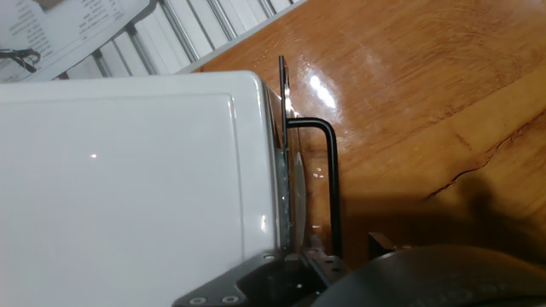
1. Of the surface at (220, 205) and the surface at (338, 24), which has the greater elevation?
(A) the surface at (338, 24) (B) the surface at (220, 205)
(B)
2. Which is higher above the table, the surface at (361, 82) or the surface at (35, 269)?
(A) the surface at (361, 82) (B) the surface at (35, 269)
(B)
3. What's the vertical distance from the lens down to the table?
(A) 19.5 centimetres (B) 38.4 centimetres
(B)
